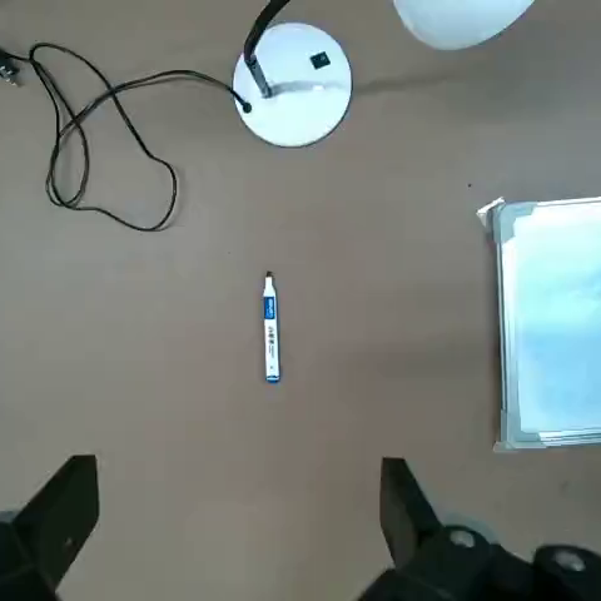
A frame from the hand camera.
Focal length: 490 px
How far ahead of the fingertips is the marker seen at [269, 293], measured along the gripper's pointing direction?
Ignoring sideways offset, the marker seen at [269, 293] is ahead of the fingertips along the gripper's pointing direction by 44.5 cm.

